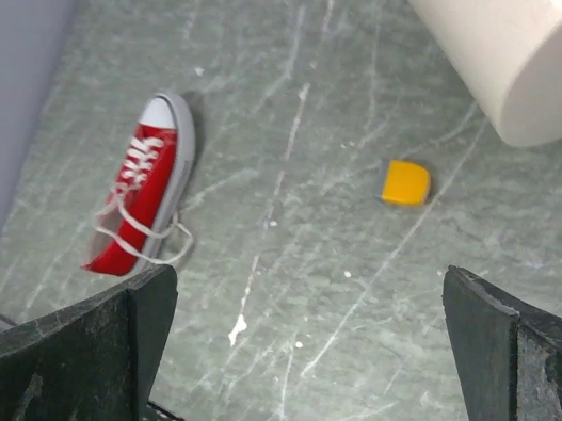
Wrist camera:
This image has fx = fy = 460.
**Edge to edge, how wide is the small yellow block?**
Side to side, the width of the small yellow block is about 0.048 meters.

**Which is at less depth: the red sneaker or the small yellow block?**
Of the red sneaker and the small yellow block, the one in front from the camera's view is the small yellow block.

